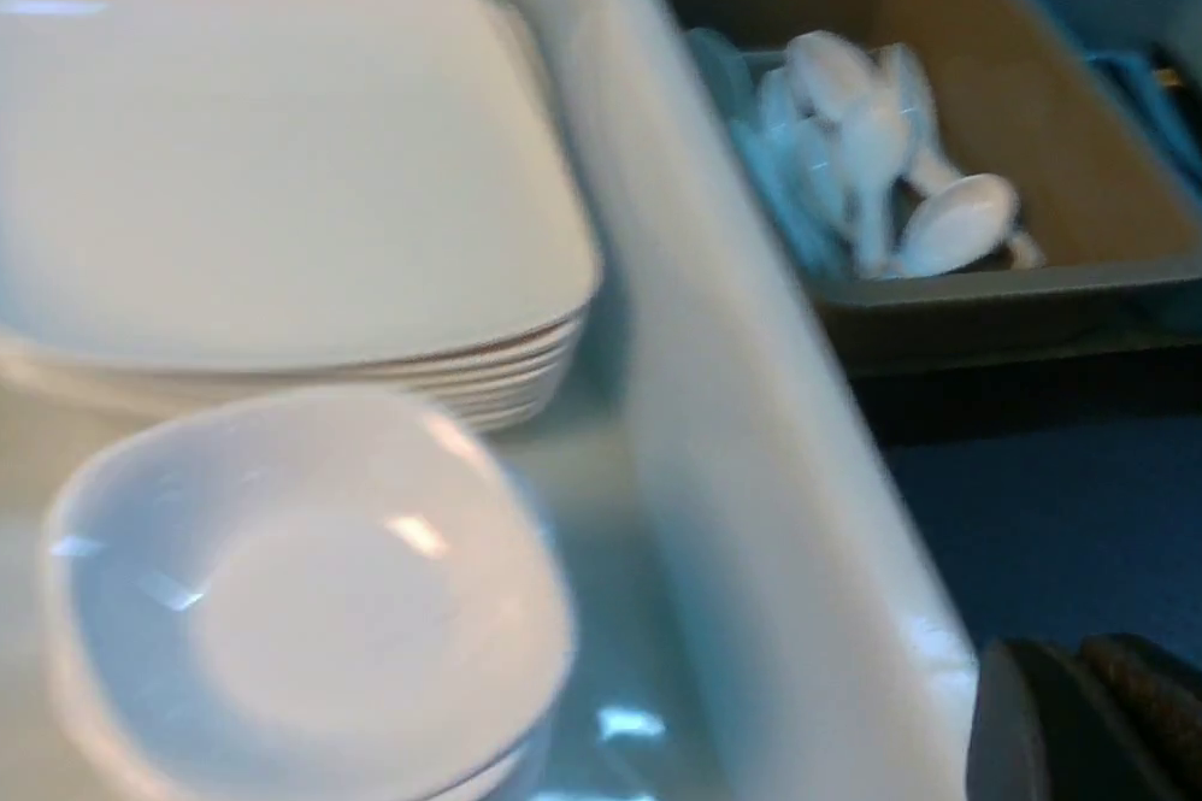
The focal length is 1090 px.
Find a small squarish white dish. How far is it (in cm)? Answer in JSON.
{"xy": [311, 602], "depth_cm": 31.0}
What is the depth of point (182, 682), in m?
0.284
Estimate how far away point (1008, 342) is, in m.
0.532
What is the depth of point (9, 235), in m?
0.396
